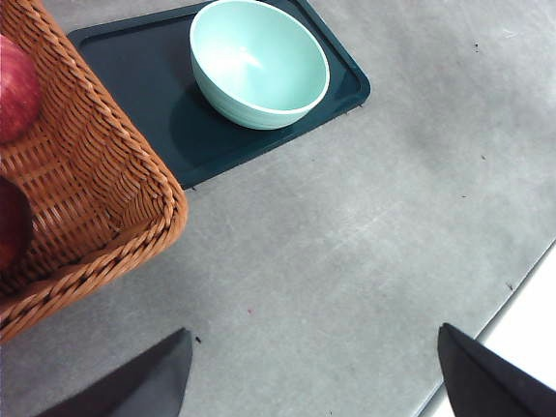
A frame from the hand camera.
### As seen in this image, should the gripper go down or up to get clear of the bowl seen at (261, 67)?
Down.

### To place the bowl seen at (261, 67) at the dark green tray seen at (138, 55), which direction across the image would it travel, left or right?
Left.

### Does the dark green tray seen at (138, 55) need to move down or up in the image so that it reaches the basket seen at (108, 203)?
Down.

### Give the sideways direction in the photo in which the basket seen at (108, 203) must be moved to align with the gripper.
Right.

